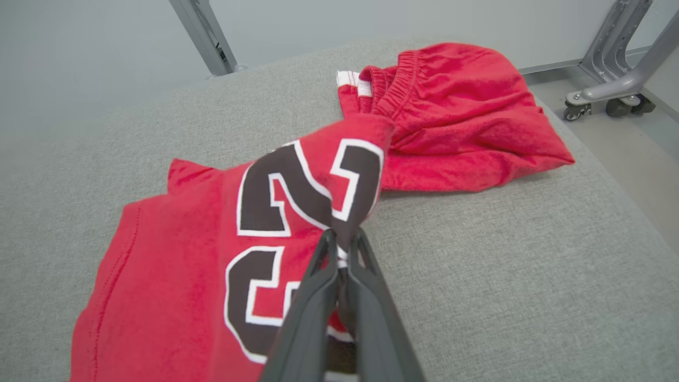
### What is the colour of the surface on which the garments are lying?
The surface is grey.

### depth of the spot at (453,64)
23.6 cm

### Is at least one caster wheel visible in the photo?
Yes, caster wheels are visible near the upper right.

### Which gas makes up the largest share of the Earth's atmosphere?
Nitrogen makes up the largest share of the Earth's atmosphere.

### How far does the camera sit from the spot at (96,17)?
48.4 cm

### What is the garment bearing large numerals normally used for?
Being worn as sports clothing.

